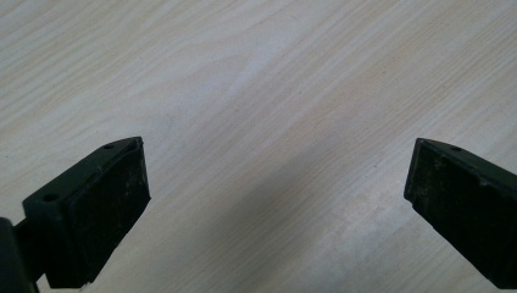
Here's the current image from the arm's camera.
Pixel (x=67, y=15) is zero centimetres above the table.
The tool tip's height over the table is four centimetres.
